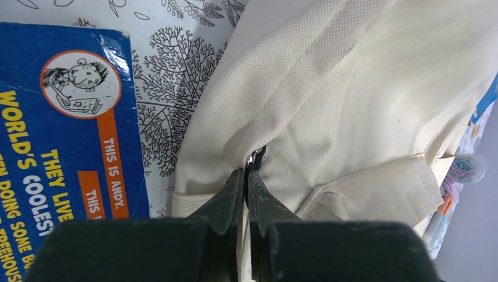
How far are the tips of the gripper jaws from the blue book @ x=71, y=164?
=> Distance is 8.6 centimetres.
